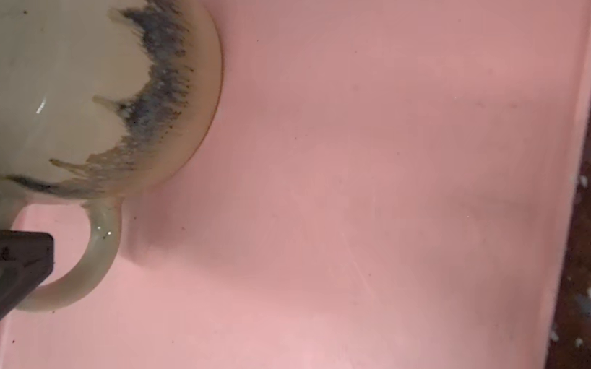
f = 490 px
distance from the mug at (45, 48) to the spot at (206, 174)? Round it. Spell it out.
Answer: eight centimetres
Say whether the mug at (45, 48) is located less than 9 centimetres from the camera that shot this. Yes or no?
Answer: no
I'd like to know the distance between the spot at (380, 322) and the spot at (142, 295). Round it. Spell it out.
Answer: eleven centimetres
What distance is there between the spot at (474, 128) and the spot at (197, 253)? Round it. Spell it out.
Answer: twelve centimetres
